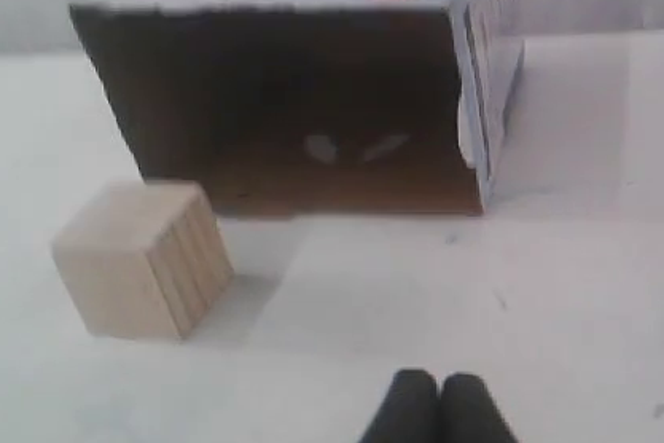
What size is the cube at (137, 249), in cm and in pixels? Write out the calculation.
Physical size ≈ 9.6 cm
Endpoints: (116, 184), (167, 338)
Size in the image = sqrt((167 - 116)^2 + (338 - 184)^2) = 162 px
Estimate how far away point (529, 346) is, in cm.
39.4
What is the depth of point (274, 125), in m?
0.64
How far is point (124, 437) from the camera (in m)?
0.38
